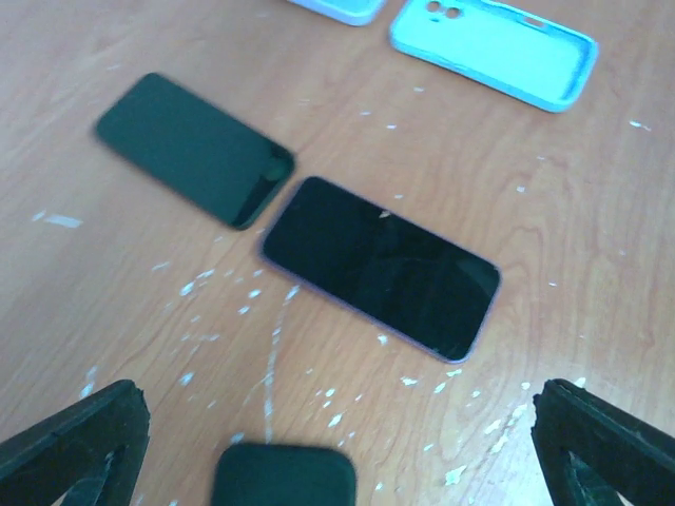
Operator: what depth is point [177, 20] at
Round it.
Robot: Approx. 35 centimetres
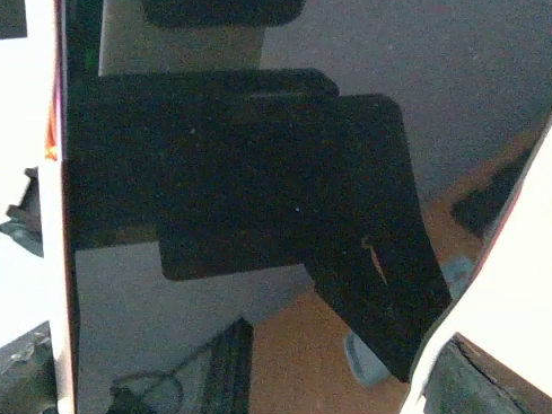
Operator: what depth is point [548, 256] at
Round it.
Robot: Approx. 29 centimetres
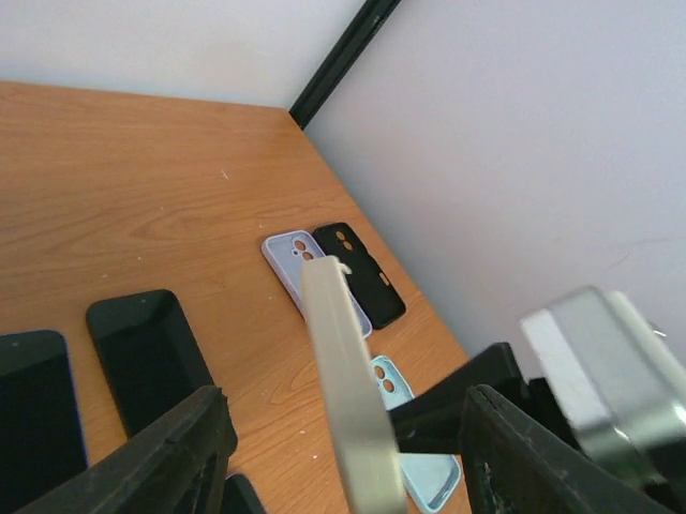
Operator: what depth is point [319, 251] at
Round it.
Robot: Approx. 52 centimetres
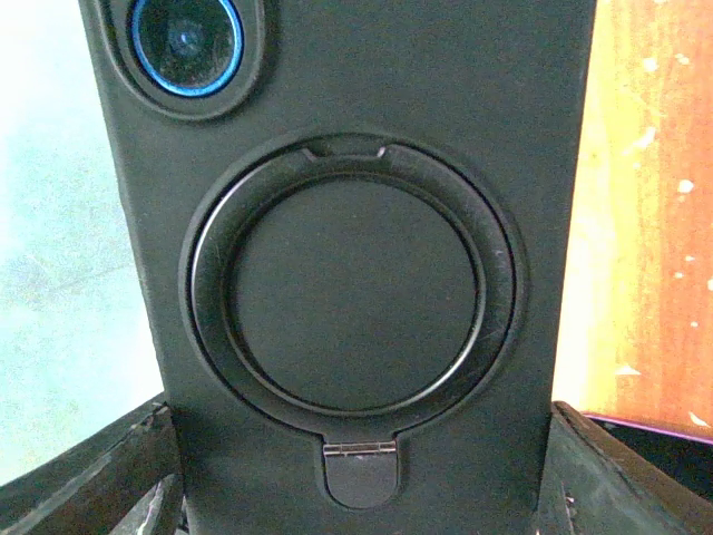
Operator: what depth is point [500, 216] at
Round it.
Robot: Approx. 7 centimetres
